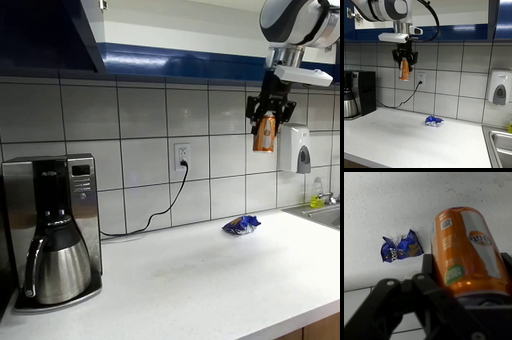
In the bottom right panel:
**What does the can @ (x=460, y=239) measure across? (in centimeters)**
Maybe 5.0 cm.

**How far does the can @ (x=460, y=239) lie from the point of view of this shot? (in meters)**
Somewhere near 0.144 m.

